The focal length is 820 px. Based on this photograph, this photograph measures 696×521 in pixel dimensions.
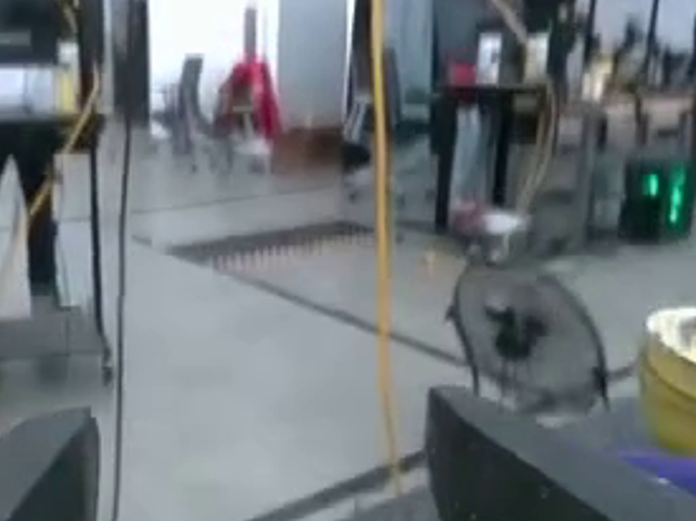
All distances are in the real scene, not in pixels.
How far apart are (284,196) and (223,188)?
45.1 cm

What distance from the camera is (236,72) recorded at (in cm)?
589.5

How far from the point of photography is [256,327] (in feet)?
11.12

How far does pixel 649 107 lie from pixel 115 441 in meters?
3.52

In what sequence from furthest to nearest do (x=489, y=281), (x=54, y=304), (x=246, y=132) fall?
(x=246, y=132) > (x=54, y=304) > (x=489, y=281)

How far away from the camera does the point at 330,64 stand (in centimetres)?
602.0

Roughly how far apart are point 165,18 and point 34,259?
316.7cm

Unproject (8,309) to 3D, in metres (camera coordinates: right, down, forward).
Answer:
(-1.455, 0.211, 3.328)

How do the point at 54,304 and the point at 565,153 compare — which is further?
the point at 565,153

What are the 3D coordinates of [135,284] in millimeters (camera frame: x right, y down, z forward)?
(-1026, 115, 3850)

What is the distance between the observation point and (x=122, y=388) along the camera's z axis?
108.64 inches

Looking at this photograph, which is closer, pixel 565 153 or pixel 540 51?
pixel 540 51

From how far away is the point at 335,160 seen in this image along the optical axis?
240.55 inches

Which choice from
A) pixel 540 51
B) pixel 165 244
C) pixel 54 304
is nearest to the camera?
pixel 54 304

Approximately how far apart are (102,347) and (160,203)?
254.4cm

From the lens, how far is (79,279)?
11.639 feet

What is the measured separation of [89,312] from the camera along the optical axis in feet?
10.26

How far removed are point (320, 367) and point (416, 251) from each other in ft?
5.52

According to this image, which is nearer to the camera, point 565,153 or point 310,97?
point 565,153

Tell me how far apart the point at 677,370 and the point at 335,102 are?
5.73 m

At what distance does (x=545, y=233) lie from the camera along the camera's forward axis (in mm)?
4516

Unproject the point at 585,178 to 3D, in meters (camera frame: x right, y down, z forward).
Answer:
(1.172, -0.418, 4.500)

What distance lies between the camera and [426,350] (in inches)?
128.48
